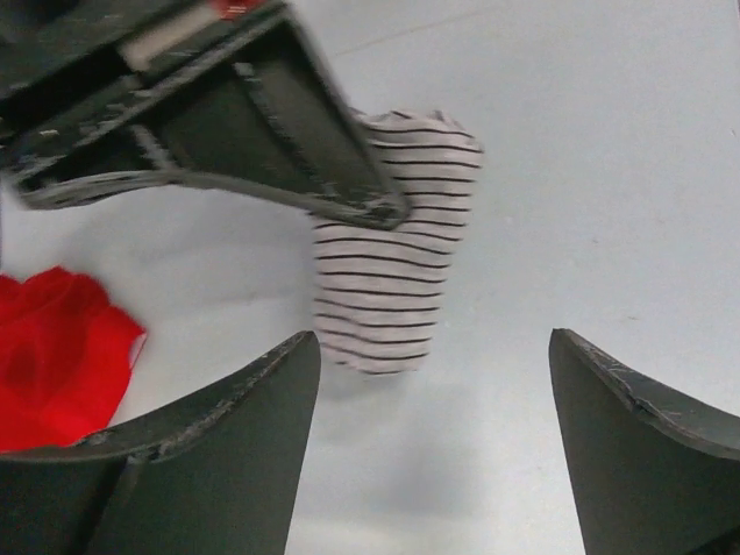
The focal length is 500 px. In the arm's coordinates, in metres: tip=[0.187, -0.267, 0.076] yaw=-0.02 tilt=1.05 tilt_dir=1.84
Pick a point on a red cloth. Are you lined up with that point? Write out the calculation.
Red cloth: pixel (38, 340)
Where the gripper would land if it went straight down: (508, 341)
Error right in the image ~ -0.288 m
Error up in the image ~ 0.000 m
Image right, in the arm's axes = (cos(yaw), sin(yaw)) = (cos(-0.02), sin(-0.02)) = (1.000, -0.020)
Image up, in the arm's axes = (-sin(yaw), cos(yaw)) = (0.020, 1.000)
Move = error right * image right + error up * image up = -0.288 * (1.000, -0.020) + 0.000 * (0.020, 1.000) = (-0.288, 0.006) m
Target = tip + move = (0.187, -0.267) + (-0.288, 0.006) = (-0.101, -0.261) m
Distance to move = sqrt((-0.288)**2 + 0.006**2) = 0.288 m
Lined up (within 0.02 m)? 0.288 >= 0.02, so no
